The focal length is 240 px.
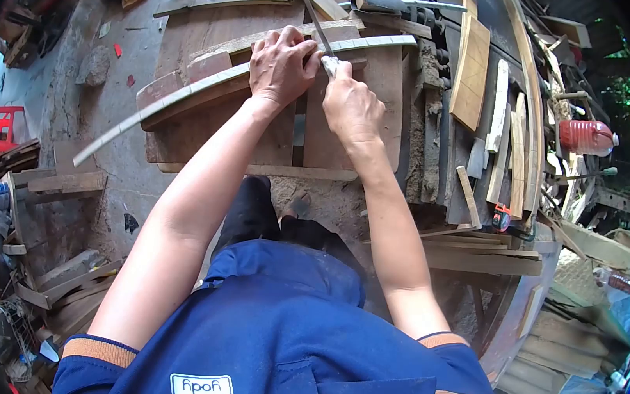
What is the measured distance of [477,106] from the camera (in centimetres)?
45.3

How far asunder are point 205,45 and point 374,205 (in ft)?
1.33

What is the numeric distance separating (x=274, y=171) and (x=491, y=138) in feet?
1.77

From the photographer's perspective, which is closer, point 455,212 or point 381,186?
point 381,186

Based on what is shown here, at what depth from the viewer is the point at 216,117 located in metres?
0.37

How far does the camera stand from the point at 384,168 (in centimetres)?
28.9

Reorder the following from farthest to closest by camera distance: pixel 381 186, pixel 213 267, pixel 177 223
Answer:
pixel 213 267 > pixel 381 186 > pixel 177 223

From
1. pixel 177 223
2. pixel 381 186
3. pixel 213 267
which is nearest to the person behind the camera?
pixel 177 223

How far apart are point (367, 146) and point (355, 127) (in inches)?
1.11

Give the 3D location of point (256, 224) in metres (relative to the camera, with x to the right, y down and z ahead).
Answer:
(-0.132, 0.061, 0.530)

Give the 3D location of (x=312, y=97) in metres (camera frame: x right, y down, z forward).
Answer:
(-0.003, -0.170, 0.385)

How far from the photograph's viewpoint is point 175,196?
0.658 ft

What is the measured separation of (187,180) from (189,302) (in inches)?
4.66

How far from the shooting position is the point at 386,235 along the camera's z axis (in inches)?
11.30

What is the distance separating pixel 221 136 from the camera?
0.843 feet

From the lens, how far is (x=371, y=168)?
28.5 cm

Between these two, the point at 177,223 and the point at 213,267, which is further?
the point at 213,267

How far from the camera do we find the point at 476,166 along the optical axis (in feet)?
1.56

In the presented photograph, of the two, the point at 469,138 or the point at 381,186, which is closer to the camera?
the point at 381,186

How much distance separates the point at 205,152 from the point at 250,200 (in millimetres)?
390

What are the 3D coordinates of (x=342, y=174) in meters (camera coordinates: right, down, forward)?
(0.048, -0.040, 0.415)

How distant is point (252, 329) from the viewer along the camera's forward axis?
5.56 inches

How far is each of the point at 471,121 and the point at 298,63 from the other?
41.4 centimetres
